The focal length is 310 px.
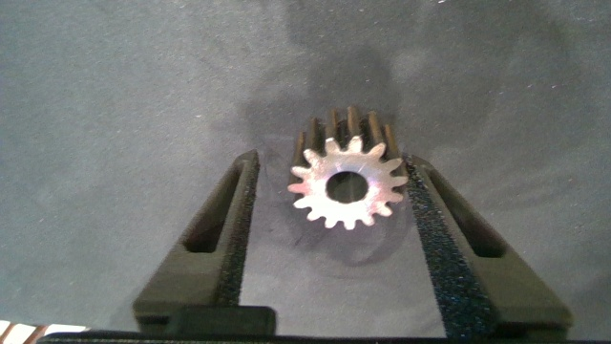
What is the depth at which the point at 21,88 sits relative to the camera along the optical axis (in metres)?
0.121

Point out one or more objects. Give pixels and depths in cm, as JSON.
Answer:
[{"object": "smaller gear", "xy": [348, 182], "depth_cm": 11.6}]

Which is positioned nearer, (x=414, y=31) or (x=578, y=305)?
(x=414, y=31)

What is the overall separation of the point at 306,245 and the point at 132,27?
0.404ft

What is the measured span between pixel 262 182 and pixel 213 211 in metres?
0.053

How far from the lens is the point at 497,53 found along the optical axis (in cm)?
10.5

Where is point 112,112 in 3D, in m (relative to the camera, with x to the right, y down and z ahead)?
(-0.079, -0.024, 0.125)

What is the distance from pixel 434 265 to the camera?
95mm

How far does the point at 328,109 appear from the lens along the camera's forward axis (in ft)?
0.392

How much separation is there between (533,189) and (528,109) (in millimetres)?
42

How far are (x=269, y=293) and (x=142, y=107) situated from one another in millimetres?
132

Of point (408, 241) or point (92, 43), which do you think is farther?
point (408, 241)

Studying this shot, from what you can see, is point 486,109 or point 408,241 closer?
point 486,109

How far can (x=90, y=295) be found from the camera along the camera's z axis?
0.208 m

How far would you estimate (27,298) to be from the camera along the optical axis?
21.5 centimetres

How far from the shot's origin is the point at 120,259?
18.2cm

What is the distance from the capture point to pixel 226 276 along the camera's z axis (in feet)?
0.239

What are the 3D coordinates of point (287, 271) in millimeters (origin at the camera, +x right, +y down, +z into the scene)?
(-10, 58, 181)
